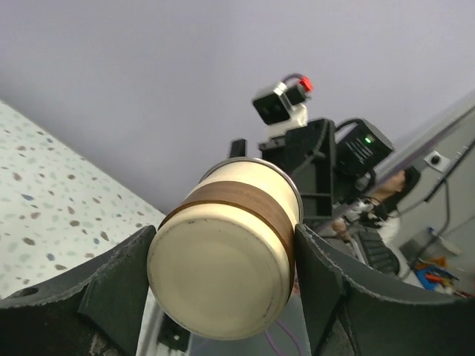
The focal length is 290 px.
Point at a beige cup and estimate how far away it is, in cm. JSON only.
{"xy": [221, 263], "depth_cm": 11.7}
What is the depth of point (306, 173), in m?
0.279
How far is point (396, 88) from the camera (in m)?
0.704
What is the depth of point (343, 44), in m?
0.659
